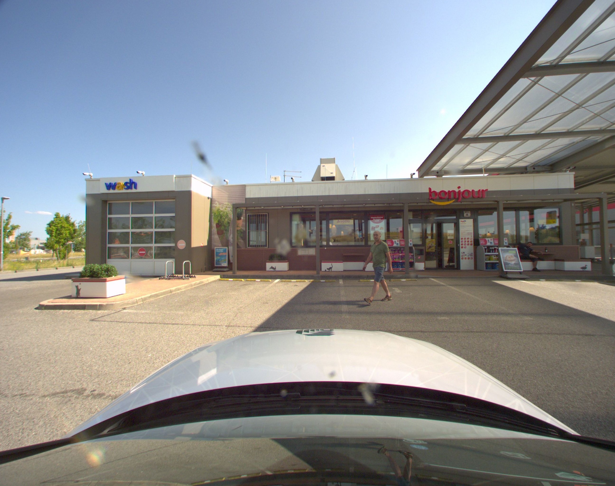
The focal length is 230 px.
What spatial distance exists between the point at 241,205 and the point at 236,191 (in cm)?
209

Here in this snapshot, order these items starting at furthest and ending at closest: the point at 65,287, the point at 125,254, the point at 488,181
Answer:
the point at 125,254
the point at 488,181
the point at 65,287

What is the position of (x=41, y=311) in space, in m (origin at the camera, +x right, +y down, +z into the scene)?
(-6.03, 1.54, 5.13)

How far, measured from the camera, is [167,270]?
10.5 metres

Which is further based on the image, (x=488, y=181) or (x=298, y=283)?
(x=488, y=181)

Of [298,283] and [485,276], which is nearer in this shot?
[298,283]

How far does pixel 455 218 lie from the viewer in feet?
35.7

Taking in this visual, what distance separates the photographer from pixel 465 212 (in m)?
10.7

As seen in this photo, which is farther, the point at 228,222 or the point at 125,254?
the point at 125,254

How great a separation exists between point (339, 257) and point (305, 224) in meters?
4.38

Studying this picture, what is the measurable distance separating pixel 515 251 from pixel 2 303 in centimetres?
1620

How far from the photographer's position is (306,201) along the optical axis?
453 inches

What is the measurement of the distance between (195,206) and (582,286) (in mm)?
14394

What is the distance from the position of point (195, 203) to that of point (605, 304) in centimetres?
1349

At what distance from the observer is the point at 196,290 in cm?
728

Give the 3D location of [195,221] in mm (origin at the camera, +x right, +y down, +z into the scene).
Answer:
(-5316, -900, 10527)

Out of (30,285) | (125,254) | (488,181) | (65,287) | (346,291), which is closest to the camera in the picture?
(346,291)

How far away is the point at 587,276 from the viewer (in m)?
8.68

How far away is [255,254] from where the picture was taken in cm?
1168

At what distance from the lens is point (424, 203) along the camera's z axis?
35.9 feet

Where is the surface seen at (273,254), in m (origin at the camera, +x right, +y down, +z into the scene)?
(-1.87, 0.62, 11.28)

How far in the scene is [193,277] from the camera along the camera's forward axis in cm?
899

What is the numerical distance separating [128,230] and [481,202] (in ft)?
59.9
